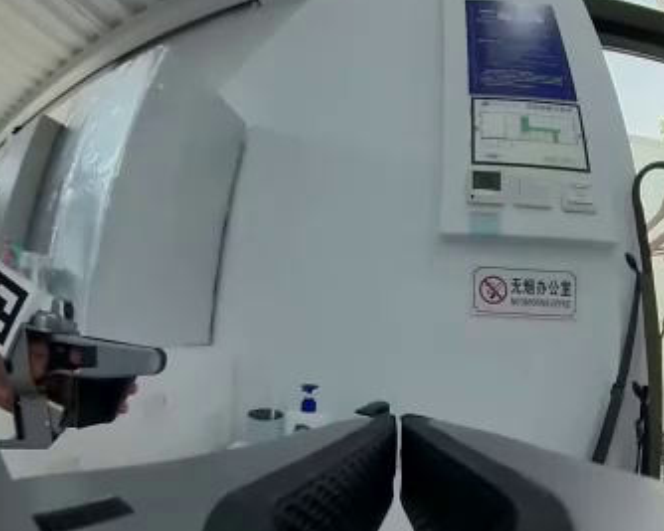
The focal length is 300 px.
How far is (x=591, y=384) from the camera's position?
0.49 m

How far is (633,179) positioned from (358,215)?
28.52 inches

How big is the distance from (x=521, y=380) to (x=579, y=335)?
175 millimetres

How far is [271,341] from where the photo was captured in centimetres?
77.9

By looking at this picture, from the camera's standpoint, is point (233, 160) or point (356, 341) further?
point (233, 160)

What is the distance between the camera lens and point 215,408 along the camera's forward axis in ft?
2.37

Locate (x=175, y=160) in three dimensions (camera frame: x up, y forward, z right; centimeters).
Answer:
(25.2, 70.5, -38.9)

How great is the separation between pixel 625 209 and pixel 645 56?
1.31m

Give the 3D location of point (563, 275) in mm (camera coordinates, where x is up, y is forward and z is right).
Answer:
(-24, 562, 532)

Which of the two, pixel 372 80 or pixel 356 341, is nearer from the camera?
pixel 356 341

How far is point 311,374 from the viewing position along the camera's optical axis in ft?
2.38

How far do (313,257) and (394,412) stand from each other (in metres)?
0.43

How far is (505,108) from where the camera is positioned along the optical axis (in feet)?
2.11

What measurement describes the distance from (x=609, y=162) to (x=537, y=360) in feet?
1.76

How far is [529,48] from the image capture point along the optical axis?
64.8cm

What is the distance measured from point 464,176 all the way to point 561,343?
0.46 m

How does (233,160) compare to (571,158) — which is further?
(233,160)

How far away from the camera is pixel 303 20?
1018 mm

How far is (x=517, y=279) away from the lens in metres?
0.60

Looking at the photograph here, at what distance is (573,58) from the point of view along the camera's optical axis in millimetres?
594

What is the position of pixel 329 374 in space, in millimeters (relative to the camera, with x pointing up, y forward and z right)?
(-264, 711, -13)
